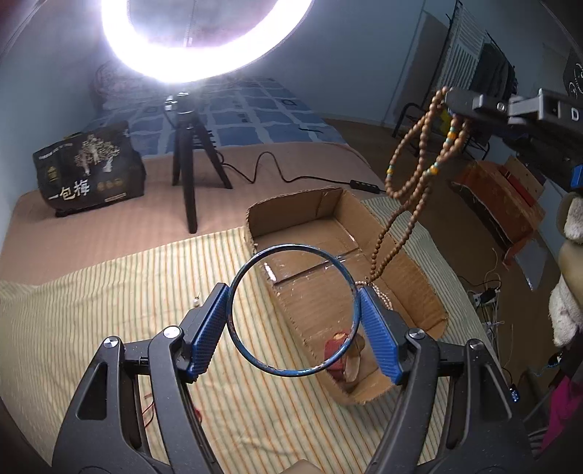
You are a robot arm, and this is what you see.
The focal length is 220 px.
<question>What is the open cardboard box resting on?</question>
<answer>The open cardboard box is resting on a striped cloth.</answer>
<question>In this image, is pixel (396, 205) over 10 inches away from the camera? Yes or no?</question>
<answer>Yes.</answer>
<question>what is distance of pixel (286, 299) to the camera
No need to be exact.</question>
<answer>Approx. 11 inches.</answer>
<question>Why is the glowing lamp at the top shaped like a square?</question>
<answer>It isn't square; it's a ring.</answer>
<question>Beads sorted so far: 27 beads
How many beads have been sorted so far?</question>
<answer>So far, 27 beads have been sorted.</answer>
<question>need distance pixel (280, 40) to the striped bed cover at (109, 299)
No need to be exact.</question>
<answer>Approx. 15 inches.</answer>
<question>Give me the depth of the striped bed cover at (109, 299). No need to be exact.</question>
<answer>Approx. 9 inches.</answer>
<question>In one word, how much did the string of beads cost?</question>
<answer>Unknown</answer>
